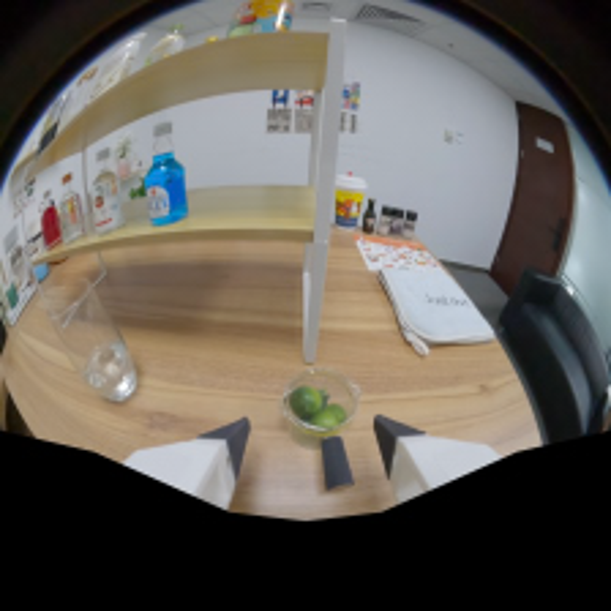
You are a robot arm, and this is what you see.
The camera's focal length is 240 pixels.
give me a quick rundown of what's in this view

A gripper with dark fingertips is over a wood-look table, facing a clear bowl of green fruit and a tall clear glass. A shelf unit on the table holds several bottles, and a white pouch lies to the right. Behind are a white wall, a dark door and a black chair.

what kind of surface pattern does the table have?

It has a light brown wood grain.

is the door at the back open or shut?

Looks shut

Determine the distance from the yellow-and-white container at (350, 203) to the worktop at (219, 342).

roughly 46.8 centimetres

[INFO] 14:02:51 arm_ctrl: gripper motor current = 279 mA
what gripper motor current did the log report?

The log reported 279 mA.

